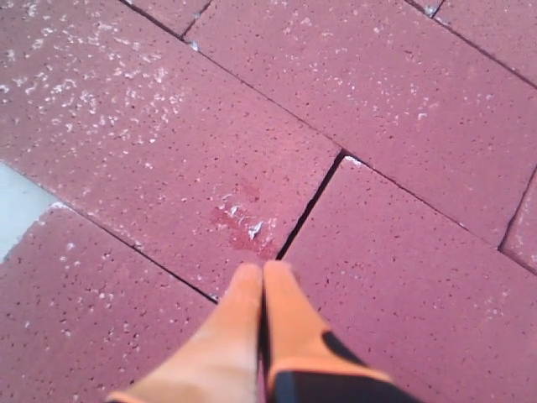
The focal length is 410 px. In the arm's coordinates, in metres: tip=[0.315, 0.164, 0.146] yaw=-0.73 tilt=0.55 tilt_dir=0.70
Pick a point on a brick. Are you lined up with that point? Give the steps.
Brick: at (430, 304)
Spot straight below the gripper: (244, 277)
Offset right in the image ≈ 0.110 m
Offset up in the image ≈ -0.014 m
Image right, in the arm's axes = (cos(yaw), sin(yaw)) = (cos(-0.73), sin(-0.73)) = (0.745, -0.667)
Image up, in the arm's axes = (-sin(yaw), cos(yaw)) = (0.667, 0.745)
Move = offset right × image right + offset up × image up = 0.110 × (0.745, -0.667) + (-0.014) × (0.667, 0.745) = (0.073, -0.084) m
Target = tip + move = (0.315, 0.164) + (0.073, -0.084) = (0.388, 0.080) m
Length of the move = √(0.073² + (-0.084)²) = 0.111 m
Lined up (within 0.02 m)? 0.111 ≥ 0.02, so no
